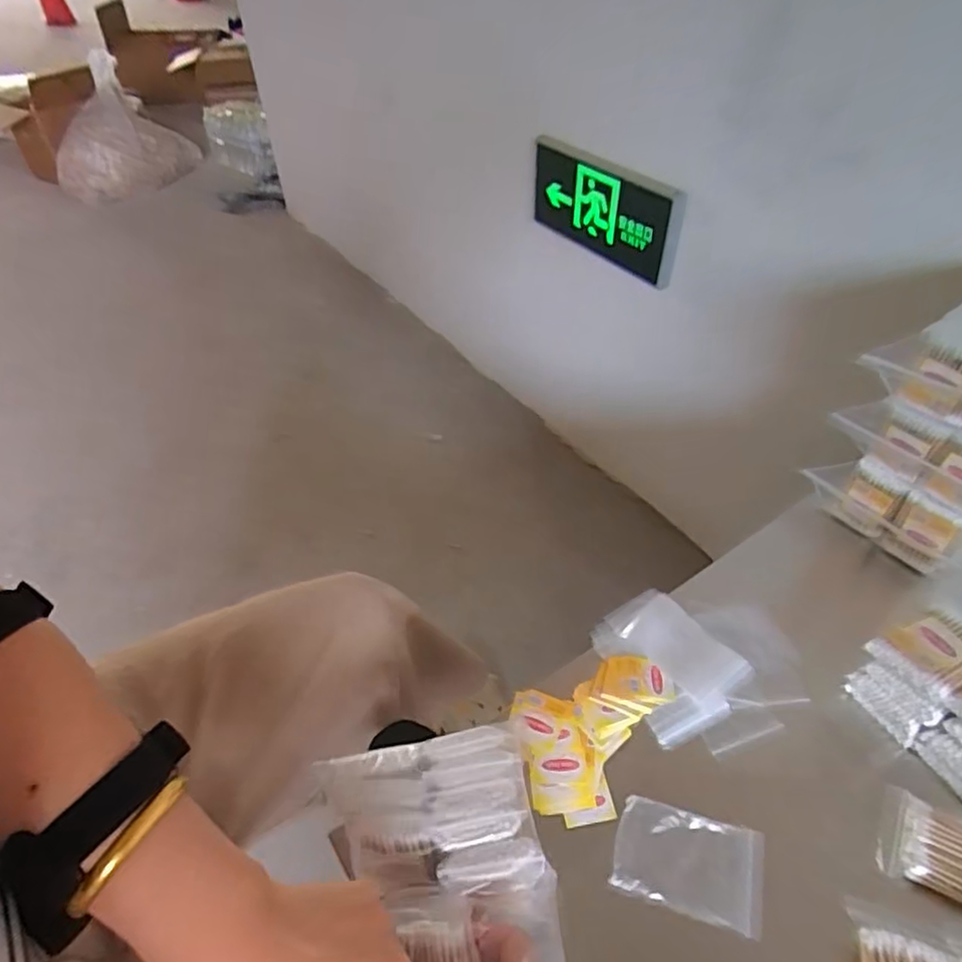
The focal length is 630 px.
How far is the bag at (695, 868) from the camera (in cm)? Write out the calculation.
Edge pixels: (614, 844), (763, 888)
Real size ≈ 11.1 cm
Size in the image = √((763 − 614)² + (888 − 844)²) = 155 px
Distance from the camera = focal length × real size ÷ size in the image = 630 × 11.1 ÷ 155 = 45.1 cm
